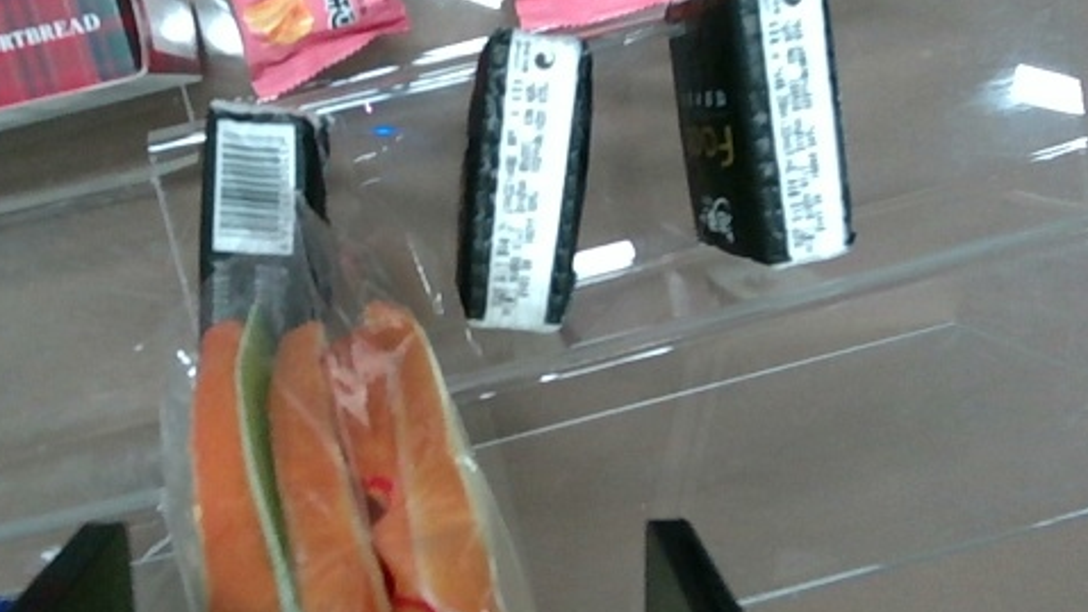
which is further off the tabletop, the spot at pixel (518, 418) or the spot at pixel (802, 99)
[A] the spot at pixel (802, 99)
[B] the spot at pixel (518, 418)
[A]
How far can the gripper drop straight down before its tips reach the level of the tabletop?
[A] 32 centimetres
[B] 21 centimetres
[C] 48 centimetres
[B]
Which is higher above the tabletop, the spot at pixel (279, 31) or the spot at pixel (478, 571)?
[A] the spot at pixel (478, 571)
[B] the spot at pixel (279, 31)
[A]
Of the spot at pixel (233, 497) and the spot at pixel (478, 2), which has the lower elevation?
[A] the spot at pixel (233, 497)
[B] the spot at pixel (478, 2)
[B]
